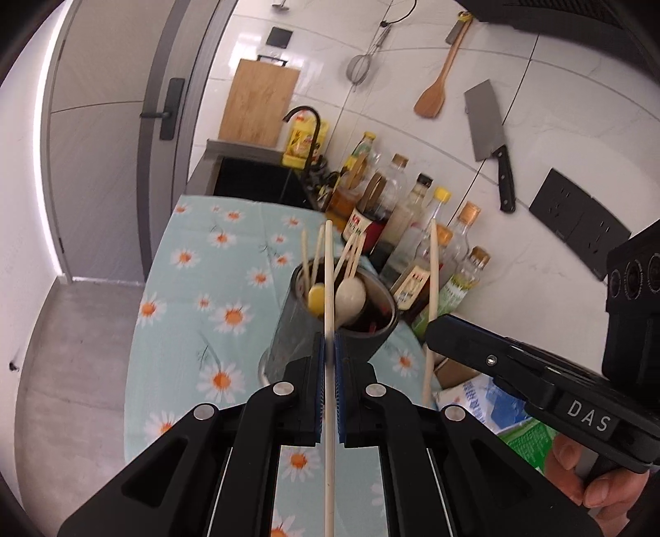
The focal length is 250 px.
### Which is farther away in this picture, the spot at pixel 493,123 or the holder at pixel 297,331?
spot at pixel 493,123

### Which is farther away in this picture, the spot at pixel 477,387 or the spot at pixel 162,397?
spot at pixel 477,387

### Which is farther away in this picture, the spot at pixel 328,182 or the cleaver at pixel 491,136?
spot at pixel 328,182

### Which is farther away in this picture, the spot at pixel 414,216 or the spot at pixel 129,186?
spot at pixel 129,186

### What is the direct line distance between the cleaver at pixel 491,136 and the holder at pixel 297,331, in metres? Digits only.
0.473

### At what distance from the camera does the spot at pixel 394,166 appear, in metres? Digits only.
0.531

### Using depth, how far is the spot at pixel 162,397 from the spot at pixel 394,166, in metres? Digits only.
0.602

